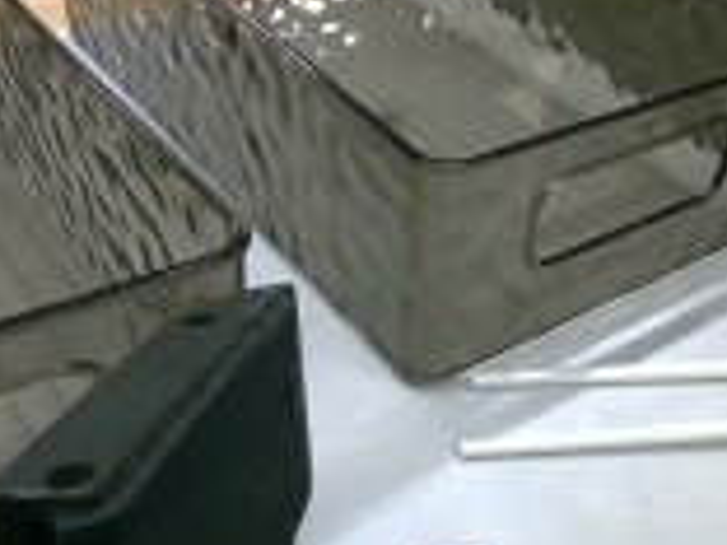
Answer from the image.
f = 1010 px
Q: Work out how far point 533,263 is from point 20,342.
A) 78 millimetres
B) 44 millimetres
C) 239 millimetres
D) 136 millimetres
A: D) 136 millimetres
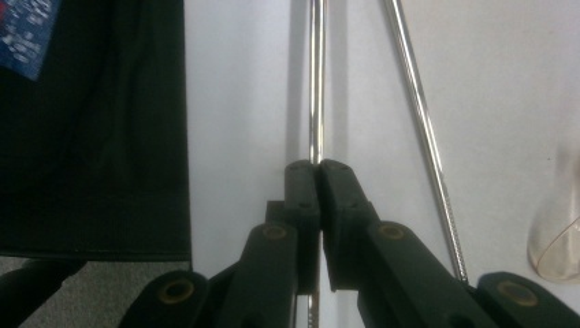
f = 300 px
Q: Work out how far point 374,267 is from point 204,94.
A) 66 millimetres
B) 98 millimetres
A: B) 98 millimetres
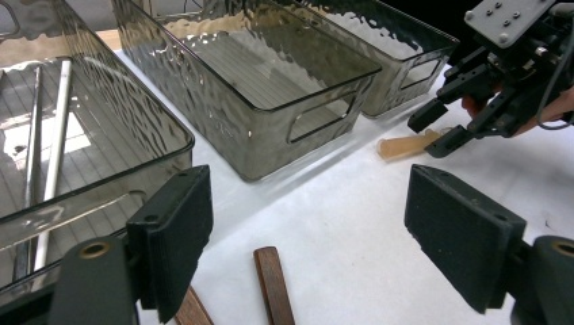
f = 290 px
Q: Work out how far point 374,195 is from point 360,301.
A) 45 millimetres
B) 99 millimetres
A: B) 99 millimetres
